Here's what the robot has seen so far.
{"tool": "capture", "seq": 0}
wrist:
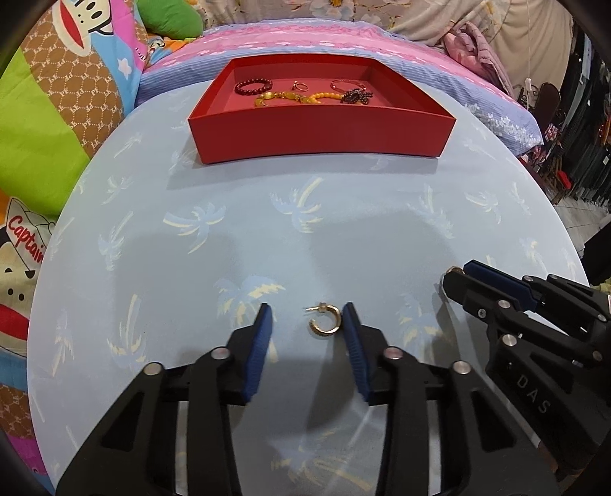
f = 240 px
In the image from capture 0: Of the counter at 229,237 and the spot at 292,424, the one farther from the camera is the counter at 229,237.
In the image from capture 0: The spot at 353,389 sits 10.6 cm from the camera.
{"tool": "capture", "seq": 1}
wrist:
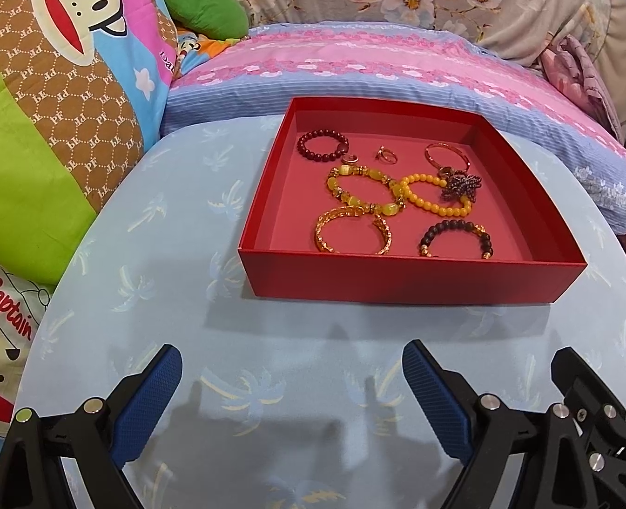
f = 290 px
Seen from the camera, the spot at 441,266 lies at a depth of 14.6 cm.
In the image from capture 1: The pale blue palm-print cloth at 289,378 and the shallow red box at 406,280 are 8.8 cm apart.
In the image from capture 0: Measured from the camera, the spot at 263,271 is 14.1 cm away.
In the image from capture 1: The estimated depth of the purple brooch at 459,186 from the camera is 24.4 cm.
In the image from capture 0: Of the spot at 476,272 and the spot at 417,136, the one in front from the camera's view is the spot at 476,272.
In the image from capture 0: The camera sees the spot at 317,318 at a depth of 12.7 cm.
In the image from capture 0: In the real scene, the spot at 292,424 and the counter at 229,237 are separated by 12.2 cm, point to point.
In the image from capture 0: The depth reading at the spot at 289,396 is 10.3 cm.
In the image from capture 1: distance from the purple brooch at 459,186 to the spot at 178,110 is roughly 45.3 cm
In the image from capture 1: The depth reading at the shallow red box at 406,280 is 15.9 cm.
